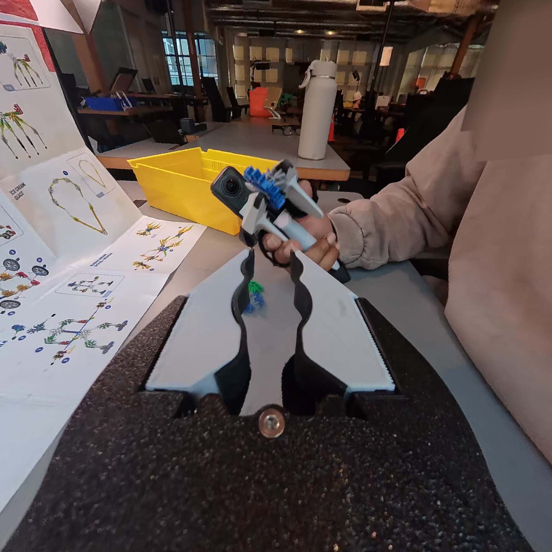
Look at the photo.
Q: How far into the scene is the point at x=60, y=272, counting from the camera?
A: Roughly 34.8cm from the viewpoint.
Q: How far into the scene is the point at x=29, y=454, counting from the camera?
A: Roughly 18.0cm from the viewpoint.
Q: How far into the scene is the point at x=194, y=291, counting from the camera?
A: Roughly 9.9cm from the viewpoint.
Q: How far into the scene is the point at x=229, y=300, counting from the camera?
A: Roughly 9.4cm from the viewpoint.
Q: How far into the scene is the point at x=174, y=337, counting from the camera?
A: Roughly 7.8cm from the viewpoint.
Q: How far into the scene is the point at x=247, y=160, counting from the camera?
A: Roughly 58.6cm from the viewpoint.
